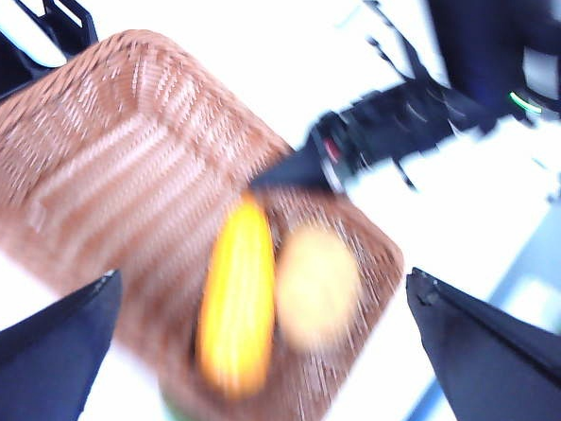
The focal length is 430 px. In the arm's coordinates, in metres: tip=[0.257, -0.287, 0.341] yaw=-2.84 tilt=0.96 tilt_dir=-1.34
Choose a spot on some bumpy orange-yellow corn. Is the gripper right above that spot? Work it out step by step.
Bumpy orange-yellow corn: pixel (235, 295)
Spot straight below the gripper: (238, 399)
Gap right in the image ≈ -0.006 m
Gap up in the image ≈ 0.056 m
Image right, in the arm's axes = (cos(yaw), sin(yaw)) = (cos(-2.84), sin(-2.84)) = (-0.955, -0.297)
Image up, in the arm's axes = (-sin(yaw), cos(yaw)) = (0.297, -0.955)
Move = gap right * image right + gap up * image up = -0.006 * (-0.955, -0.297) + 0.056 * (0.297, -0.955) = (0.022, -0.052) m
Target = tip + move = (0.257, -0.287) + (0.022, -0.052) = (0.279, -0.339) m
Length of the move = sqrt(0.022^2 + (-0.052)^2) = 0.056 m
Lined up (within 0.02 m)? 0.056 >= 0.02, so no
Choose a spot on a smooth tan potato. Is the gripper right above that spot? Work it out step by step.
Smooth tan potato: pixel (317, 286)
Spot straight below the gripper: (238, 399)
Gap right in the image ≈ 0.054 m
Gap up in the image ≈ 0.070 m
Image right, in the arm's axes = (cos(yaw), sin(yaw)) = (cos(-2.84), sin(-2.84)) = (-0.955, -0.297)
Image up, in the arm's axes = (-sin(yaw), cos(yaw)) = (0.297, -0.955)
Move = gap right * image right + gap up * image up = 0.054 * (-0.955, -0.297) + 0.070 * (0.297, -0.955) = (-0.031, -0.083) m
Target = tip + move = (0.257, -0.287) + (-0.031, -0.083) = (0.226, -0.370) m
Length of the move = sqrt((-0.031)^2 + (-0.083)^2) = 0.089 m
Lined up (within 0.02 m)? 0.089 >= 0.02, so no
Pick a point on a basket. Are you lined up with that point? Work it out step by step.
Basket: pixel (109, 178)
Spot straight below the gripper: (238, 399)
Gap right in the image ≈ -0.120 m
Gap up in the image ≈ 0.173 m
Image right, in the arm's axes = (cos(yaw), sin(yaw)) = (cos(-2.84), sin(-2.84)) = (-0.955, -0.297)
Image up, in the arm's axes = (-sin(yaw), cos(yaw)) = (0.297, -0.955)
Move = gap right * image right + gap up * image up = -0.120 * (-0.955, -0.297) + 0.173 * (0.297, -0.955) = (0.166, -0.130) m
Target = tip + move = (0.257, -0.287) + (0.166, -0.130) = (0.423, -0.417) m
Length of the move = sqrt(0.166^2 + (-0.130)^2) = 0.211 m
Lined up (within 0.02 m)? 0.211 >= 0.02, so no
